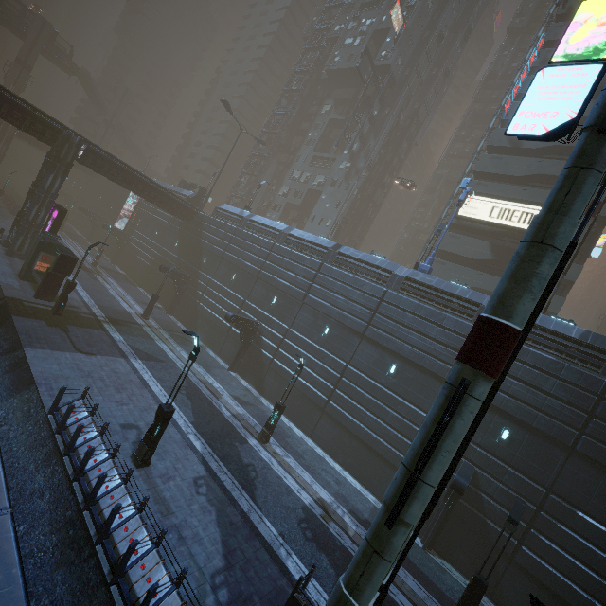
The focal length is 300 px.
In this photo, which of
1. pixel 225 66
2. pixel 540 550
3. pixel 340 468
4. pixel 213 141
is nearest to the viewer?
pixel 540 550

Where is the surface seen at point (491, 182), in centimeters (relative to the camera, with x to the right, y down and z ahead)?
(1983, -1268, 3181)

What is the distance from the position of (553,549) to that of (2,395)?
25.3 metres

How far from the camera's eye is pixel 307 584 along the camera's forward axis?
984cm

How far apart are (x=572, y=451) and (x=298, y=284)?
19254 millimetres

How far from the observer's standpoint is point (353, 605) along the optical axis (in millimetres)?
6289

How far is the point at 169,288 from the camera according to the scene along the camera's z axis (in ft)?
118

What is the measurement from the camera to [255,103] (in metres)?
67.0

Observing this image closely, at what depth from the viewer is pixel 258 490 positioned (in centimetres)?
1384

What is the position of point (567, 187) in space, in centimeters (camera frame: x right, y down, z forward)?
(544, -236, 622)

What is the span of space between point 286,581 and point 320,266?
19272 millimetres

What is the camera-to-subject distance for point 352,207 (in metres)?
45.1

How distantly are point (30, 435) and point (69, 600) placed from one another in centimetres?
632

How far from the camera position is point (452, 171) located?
61.7 metres

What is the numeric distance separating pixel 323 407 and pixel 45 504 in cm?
1539

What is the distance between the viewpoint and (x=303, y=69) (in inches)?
2045

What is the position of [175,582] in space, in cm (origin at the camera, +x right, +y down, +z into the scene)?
(-319, 701, 759)

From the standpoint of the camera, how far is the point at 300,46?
69.8 m

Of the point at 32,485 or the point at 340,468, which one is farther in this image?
the point at 340,468

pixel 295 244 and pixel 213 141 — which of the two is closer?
pixel 295 244

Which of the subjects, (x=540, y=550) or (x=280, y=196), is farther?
(x=280, y=196)

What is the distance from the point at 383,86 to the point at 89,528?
52.2 metres

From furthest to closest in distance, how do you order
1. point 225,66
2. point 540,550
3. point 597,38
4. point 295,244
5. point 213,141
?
point 225,66, point 213,141, point 295,244, point 540,550, point 597,38
